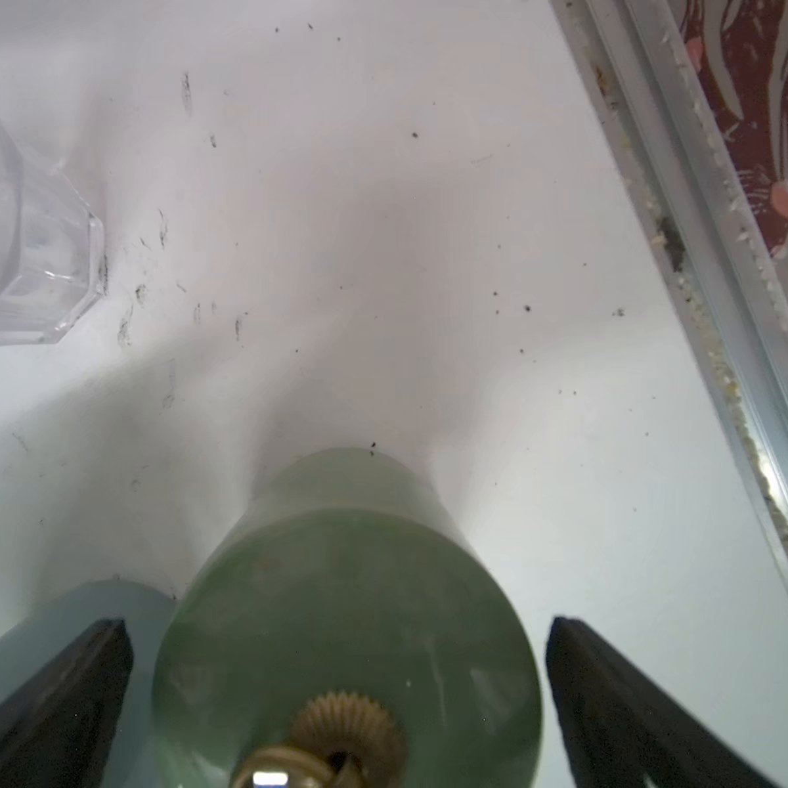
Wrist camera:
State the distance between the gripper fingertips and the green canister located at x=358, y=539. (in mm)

~27 mm.

